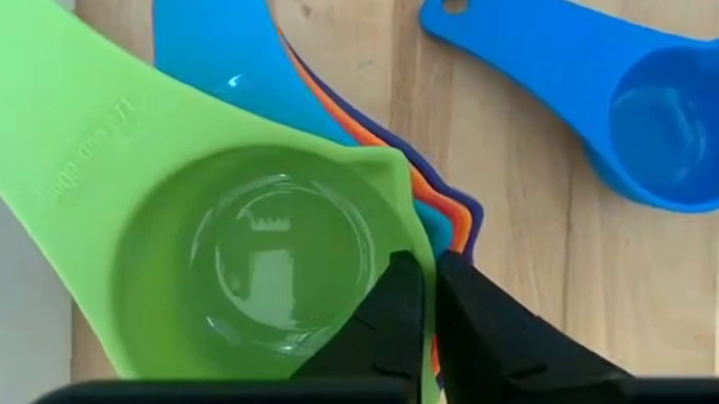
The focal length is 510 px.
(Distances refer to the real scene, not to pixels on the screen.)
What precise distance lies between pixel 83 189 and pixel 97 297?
2.1 cm

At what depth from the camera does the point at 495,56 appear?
6.89 inches

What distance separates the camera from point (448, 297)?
85 millimetres

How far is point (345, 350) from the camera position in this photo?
0.066 metres

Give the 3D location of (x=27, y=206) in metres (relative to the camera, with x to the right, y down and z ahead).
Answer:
(-0.063, 0.001, 0.098)

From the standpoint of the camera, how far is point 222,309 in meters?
0.121

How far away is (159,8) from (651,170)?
179 millimetres

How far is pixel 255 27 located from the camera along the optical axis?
0.123 m

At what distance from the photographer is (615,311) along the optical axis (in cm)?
19.9

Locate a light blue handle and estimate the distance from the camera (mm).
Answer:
[214,19], 126 mm

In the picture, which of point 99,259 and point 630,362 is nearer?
point 99,259

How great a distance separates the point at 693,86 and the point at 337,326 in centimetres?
16.3

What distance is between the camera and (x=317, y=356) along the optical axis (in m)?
0.065

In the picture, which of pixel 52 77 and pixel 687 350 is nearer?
pixel 52 77

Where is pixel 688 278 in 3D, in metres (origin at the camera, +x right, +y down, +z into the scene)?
(0.137, 0.032, 0.203)

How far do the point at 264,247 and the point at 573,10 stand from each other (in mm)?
135

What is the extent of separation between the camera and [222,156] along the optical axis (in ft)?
0.326

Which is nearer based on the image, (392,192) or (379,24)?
(392,192)
